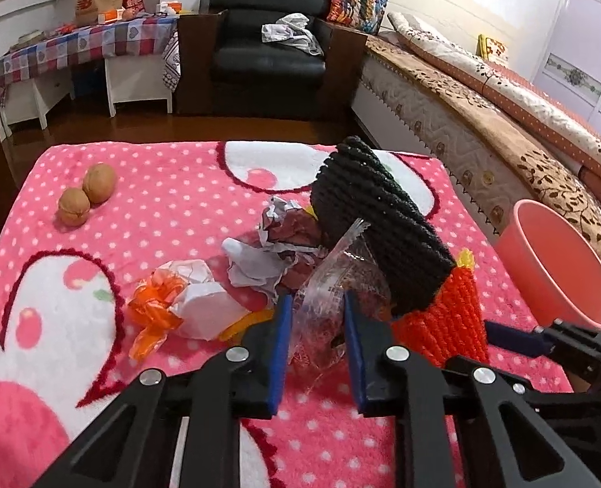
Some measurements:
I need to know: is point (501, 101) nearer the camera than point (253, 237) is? nope
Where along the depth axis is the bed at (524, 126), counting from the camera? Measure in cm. 68.7 cm
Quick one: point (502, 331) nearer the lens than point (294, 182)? yep
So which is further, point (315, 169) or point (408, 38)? point (408, 38)
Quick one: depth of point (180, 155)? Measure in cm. 27.2 cm
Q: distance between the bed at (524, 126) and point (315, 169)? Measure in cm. 87.7 cm
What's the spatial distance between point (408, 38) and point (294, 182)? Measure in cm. 148.5 cm
